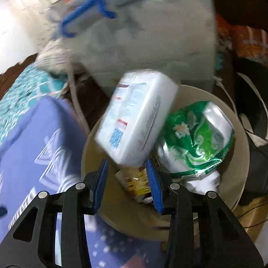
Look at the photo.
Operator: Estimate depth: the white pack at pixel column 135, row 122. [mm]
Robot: 110
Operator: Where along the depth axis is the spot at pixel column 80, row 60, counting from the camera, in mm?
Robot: 328
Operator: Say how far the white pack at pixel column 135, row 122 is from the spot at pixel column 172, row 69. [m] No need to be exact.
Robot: 0.17
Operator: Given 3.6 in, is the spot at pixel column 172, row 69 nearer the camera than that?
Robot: No
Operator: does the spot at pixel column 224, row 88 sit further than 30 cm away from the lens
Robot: Yes
